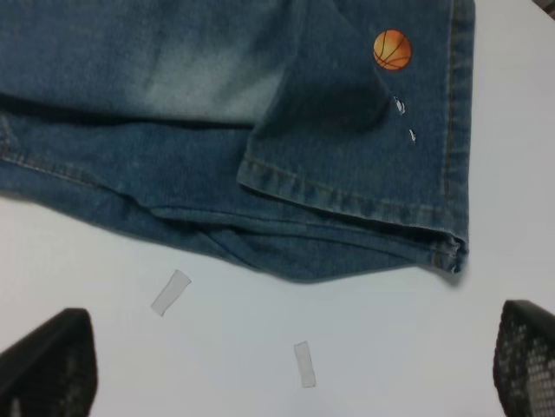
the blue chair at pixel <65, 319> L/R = Not in view
